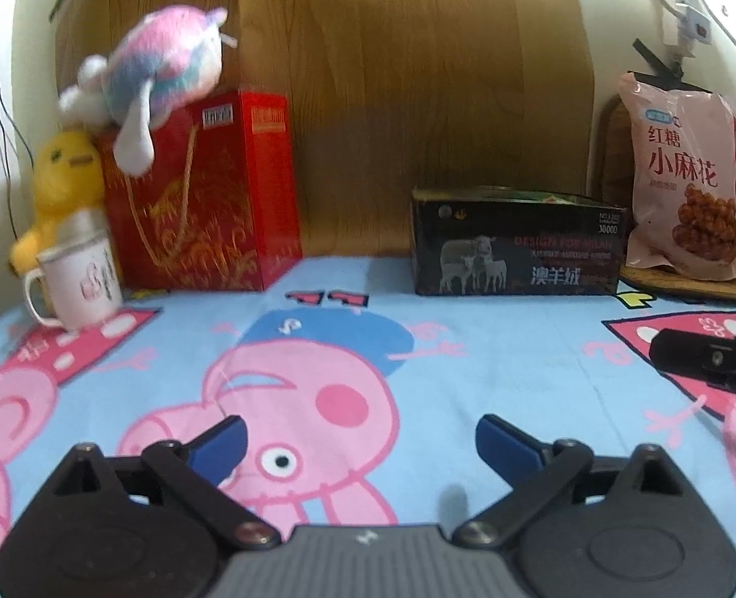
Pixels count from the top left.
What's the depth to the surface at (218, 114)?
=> Approximately 295 millimeters.
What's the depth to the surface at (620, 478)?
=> Approximately 64 millimeters.
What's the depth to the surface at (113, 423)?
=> Approximately 186 millimeters.
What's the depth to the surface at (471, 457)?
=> Approximately 160 millimeters.
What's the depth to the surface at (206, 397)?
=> Approximately 210 millimeters.
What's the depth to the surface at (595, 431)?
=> Approximately 162 millimeters.
